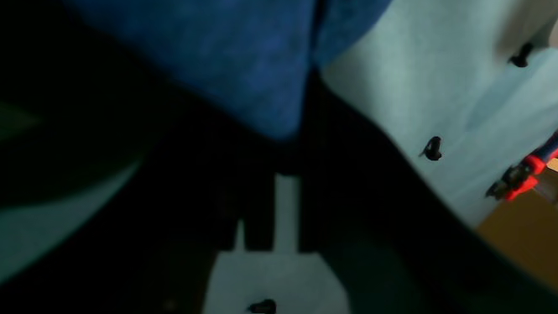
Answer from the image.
Depth difference? the surface at (x=509, y=23) vs. the surface at (x=198, y=68). Round it.
=> 5 inches
Which lies at a shorter distance from the camera: the surface at (x=452, y=49) or the surface at (x=534, y=5)?
=> the surface at (x=452, y=49)
How much distance separates the camera from the surface at (x=503, y=31)? Round it.
=> 9 inches
What depth does the camera see the surface at (x=19, y=128) at? Round it.
=> 3 inches
The surface at (x=509, y=23) and the surface at (x=243, y=85): distance? Round it.
=> 7 inches
What distance separates the surface at (x=243, y=85) from the camera? Round it.
=> 3 inches
